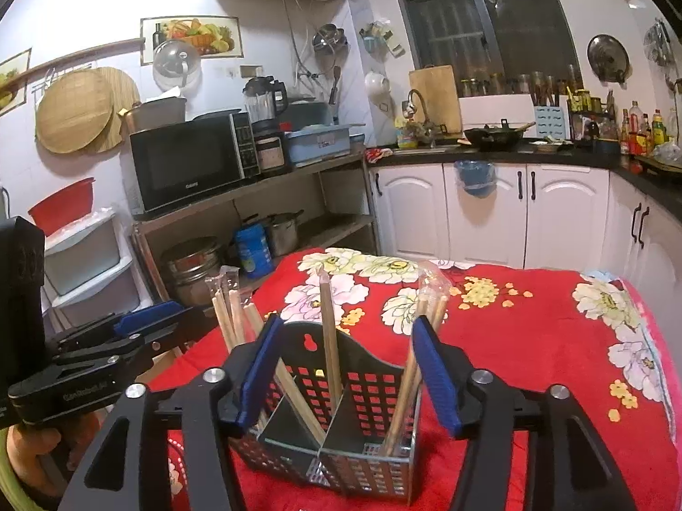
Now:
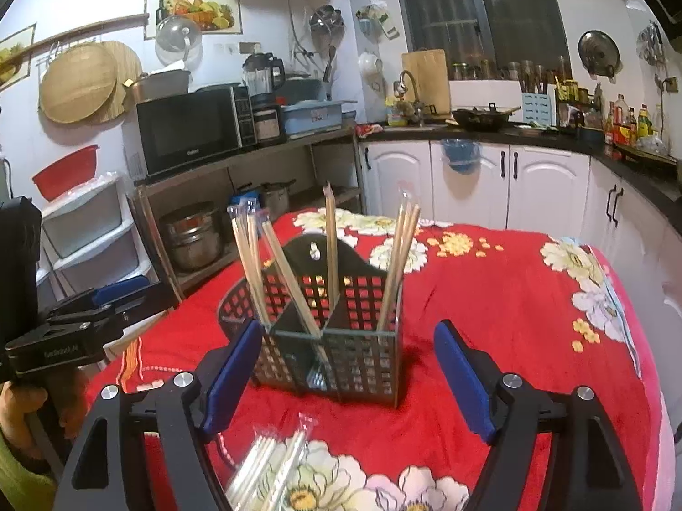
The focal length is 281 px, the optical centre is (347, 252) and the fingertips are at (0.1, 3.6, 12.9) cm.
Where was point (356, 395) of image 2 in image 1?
[363, 493]
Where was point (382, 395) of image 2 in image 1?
[394, 494]
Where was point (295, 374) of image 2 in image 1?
[293, 470]
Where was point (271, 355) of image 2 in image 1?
[265, 454]
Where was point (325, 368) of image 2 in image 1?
[327, 472]
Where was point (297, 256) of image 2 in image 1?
[290, 345]
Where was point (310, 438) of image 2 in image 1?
out of view
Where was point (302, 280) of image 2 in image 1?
[297, 371]
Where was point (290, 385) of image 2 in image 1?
[289, 476]
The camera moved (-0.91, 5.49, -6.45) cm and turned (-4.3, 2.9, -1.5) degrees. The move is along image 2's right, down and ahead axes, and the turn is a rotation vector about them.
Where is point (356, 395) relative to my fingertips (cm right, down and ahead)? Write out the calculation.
Same point in image 1: (363, 493)
Lens distortion: too large to triangulate
Estimated depth ≈ 26.2 cm
Right of the camera ≈ 0.9 cm
Down from the camera ≈ 14.8 cm
Offset = (right, down, depth) − fingertips = (0.9, 14.8, 26.2) − (0.1, 3.6, 12.9) = (0.8, 11.2, 13.3) cm
Would closing now pinch that exact spot? no
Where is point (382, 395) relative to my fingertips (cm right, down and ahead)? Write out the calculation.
Same point in image 1: (394, 494)
Lens distortion: too large to triangulate
Estimated depth ≈ 25.2 cm
Right of the camera ≈ 3.5 cm
Down from the camera ≈ 14.3 cm
Offset = (right, down, depth) − fingertips = (3.5, 14.3, 25.2) − (0.1, 3.6, 12.9) = (3.4, 10.7, 12.3) cm
Would closing now pinch that exact spot? no
